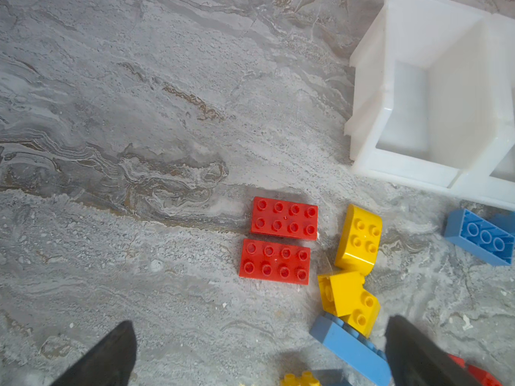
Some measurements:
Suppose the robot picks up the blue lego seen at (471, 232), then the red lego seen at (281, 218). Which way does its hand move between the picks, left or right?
Left
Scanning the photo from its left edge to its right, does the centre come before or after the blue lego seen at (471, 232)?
Before
